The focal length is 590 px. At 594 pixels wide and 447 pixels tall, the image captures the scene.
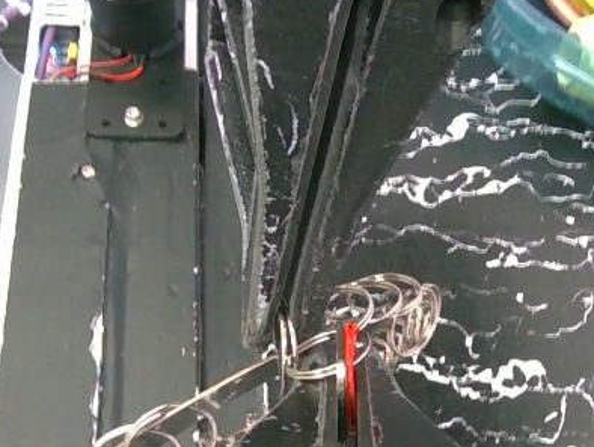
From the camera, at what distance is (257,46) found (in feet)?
0.332

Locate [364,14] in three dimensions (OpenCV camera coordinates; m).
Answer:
(0.012, -0.036, 0.104)

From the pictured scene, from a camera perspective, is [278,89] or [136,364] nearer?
[278,89]

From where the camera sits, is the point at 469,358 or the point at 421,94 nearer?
the point at 421,94

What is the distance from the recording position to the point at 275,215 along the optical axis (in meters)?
0.115

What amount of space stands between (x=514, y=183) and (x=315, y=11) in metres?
0.422

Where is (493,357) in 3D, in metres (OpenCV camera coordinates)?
(0.142, 0.096, 0.408)

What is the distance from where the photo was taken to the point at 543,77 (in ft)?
1.684

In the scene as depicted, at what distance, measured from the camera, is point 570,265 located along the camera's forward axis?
0.450 meters

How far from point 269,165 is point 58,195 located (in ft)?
1.172

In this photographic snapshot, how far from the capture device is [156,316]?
39.7cm

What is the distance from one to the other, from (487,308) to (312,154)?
0.351m

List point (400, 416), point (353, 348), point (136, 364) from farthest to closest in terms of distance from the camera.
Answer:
point (136, 364) > point (353, 348) > point (400, 416)

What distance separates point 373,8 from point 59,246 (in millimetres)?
358

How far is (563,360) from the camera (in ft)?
1.349

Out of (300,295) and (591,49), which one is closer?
(300,295)

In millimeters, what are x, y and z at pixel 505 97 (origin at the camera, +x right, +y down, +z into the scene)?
(187, -113, 525)

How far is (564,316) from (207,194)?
11.22 inches

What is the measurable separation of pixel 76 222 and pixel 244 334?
1.056ft

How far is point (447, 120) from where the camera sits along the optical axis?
1.655 feet

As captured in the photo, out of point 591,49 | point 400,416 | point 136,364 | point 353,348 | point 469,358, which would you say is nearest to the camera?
point 400,416

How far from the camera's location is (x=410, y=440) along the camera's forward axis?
83mm

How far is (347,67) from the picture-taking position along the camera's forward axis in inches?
4.19
